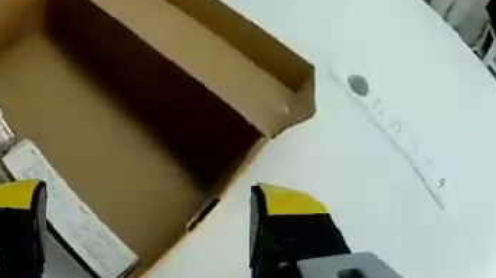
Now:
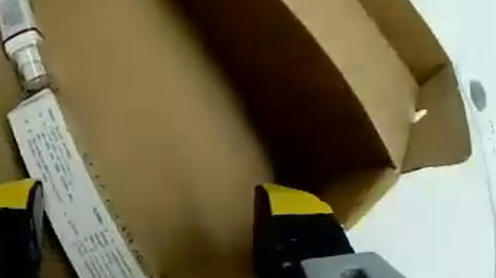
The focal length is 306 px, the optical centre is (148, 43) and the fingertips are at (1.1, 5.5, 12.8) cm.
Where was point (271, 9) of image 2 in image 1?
[164, 66]
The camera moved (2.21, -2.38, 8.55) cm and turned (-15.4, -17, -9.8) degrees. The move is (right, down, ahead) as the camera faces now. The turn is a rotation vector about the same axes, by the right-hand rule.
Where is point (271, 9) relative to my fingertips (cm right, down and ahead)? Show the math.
In image 1: (164, 66)
Lens distortion: too large to triangulate
Depth ≈ 15.1 cm
Right of the camera ≈ 6.5 cm
Down from the camera ≈ -1.8 cm
From the fingertips = (right, down, depth) − fingertips = (6.5, -1.8, 15.1) − (1.1, 5.5, 12.8) = (5.4, -7.3, 2.3) cm
Between the fingers? no
